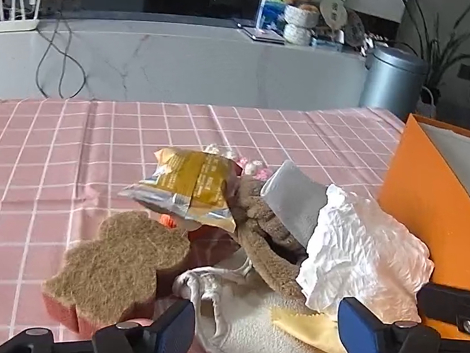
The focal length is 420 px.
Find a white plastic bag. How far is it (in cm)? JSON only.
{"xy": [364, 255], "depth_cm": 30.5}
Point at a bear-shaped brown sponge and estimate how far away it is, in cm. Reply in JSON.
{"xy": [112, 280], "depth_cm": 27.6}
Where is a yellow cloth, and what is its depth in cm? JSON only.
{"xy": [315, 329], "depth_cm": 28.5}
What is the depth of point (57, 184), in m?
0.41
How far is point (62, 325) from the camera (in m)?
0.27
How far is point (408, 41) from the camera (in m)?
1.99
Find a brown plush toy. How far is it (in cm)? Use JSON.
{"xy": [275, 252], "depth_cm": 33.0}
